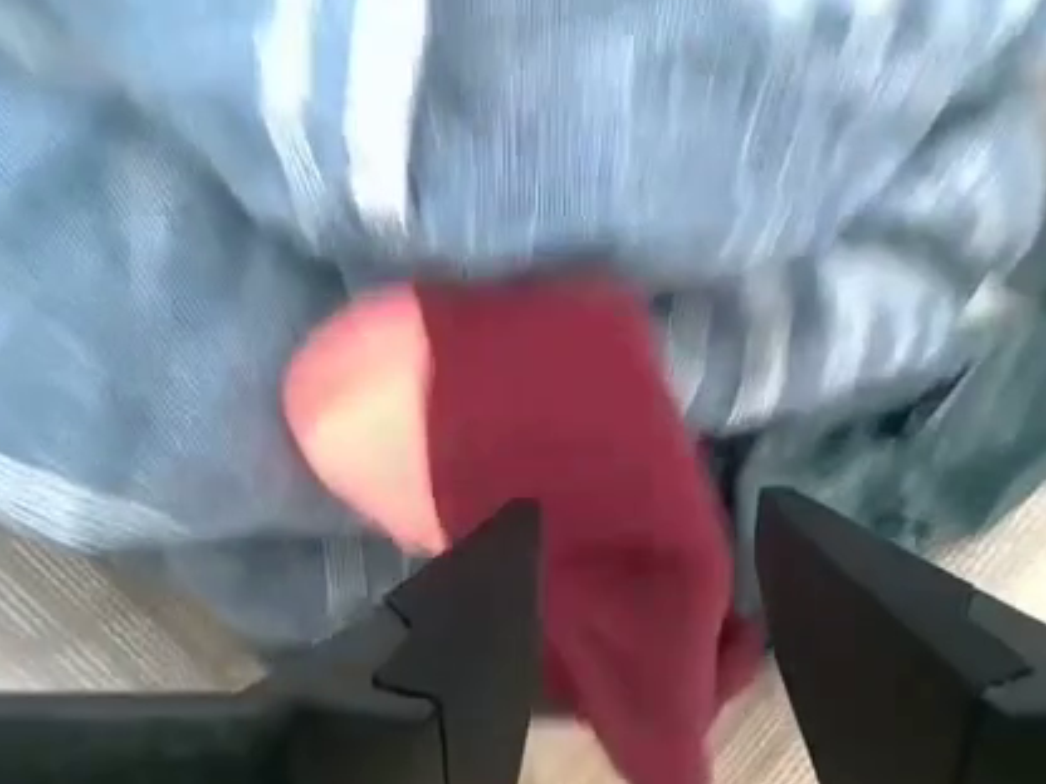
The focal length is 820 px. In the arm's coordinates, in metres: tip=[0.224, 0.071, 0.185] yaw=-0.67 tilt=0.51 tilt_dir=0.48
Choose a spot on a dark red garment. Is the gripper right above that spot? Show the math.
Dark red garment: at (519, 360)
Where the gripper would land: (607, 528)
Error right in the image ≈ -0.015 m
Error up in the image ≈ 0.028 m
Image right, in the arm's axes = (cos(yaw), sin(yaw)) = (cos(-0.67), sin(-0.67)) = (0.784, -0.621)
Image up, in the arm's axes = (-sin(yaw), cos(yaw)) = (0.621, 0.784)
Move = error right * image right + error up * image up = -0.015 * (0.784, -0.621) + 0.028 * (0.621, 0.784) = (0.006, 0.031) m
New position = tip + move = (0.224, 0.071) + (0.006, 0.031) = (0.230, 0.102) m
Distance to move = sqrt(0.006^2 + 0.031^2) = 0.032 m
Lined up (within 0.02 m)? 0.032 >= 0.02, so no
